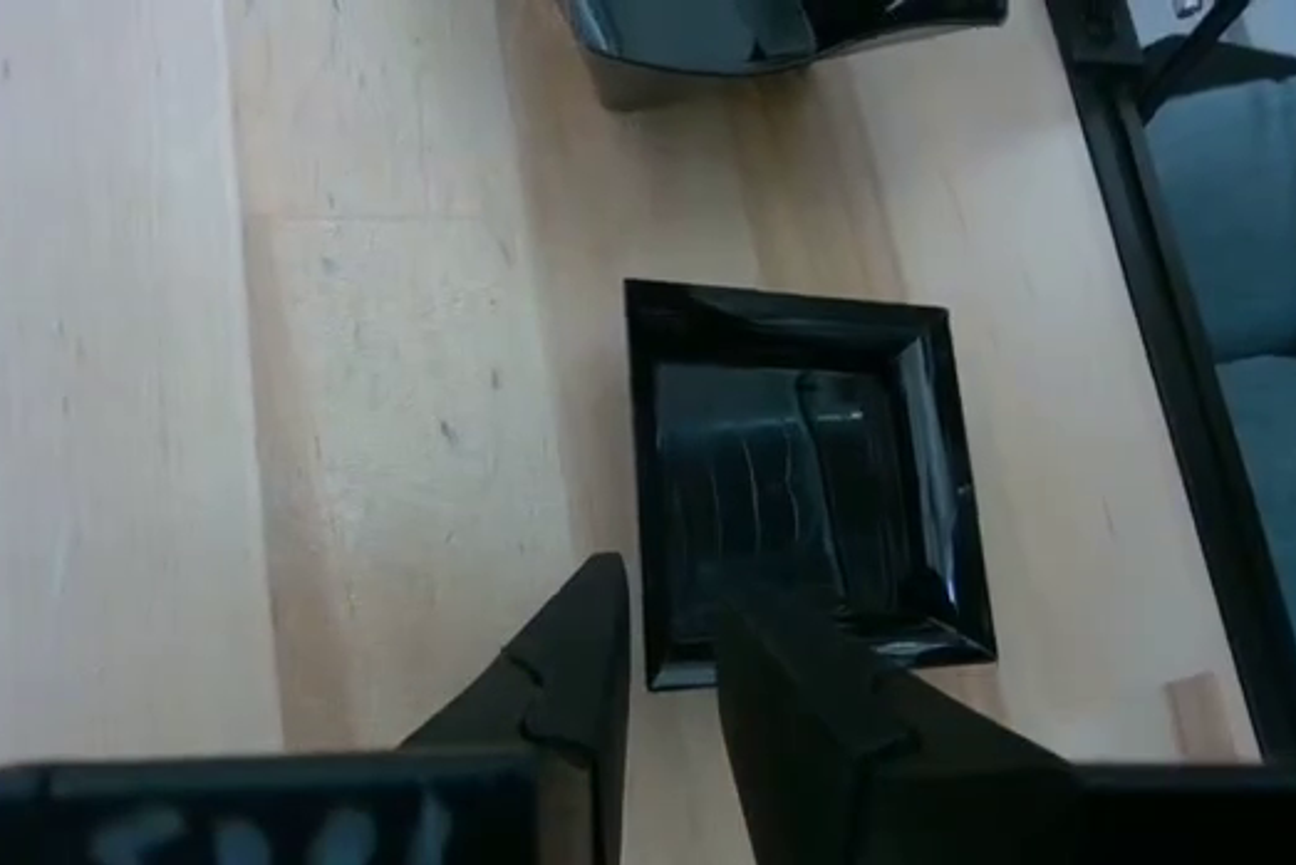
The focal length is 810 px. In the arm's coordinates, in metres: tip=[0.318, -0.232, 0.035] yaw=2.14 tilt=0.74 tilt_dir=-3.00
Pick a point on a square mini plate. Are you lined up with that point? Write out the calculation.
Square mini plate: pixel (801, 444)
Spot straight below the gripper: (647, 604)
Offset right in the picture ≈ 0.029 m
Offset up in the picture ≈ 0.028 m
Picture right, in the arm's axes = (cos(yaw), sin(yaw)) = (cos(2.14), sin(2.14)) = (-0.539, 0.842)
Picture up, in the arm's axes = (-sin(yaw), cos(yaw)) = (-0.842, -0.539)
Move = offset right · picture right + offset up · picture up = 0.029 · (-0.539, 0.842) + 0.028 · (-0.842, -0.539) = (-0.039, 0.009) m
Target = tip + move = (0.318, -0.232) + (-0.039, 0.009) = (0.279, -0.223) m
Length of the move = √((-0.039)² + 0.009²) = 0.040 m
Lined up (within 0.02 m)? 0.040 ≥ 0.02, so no
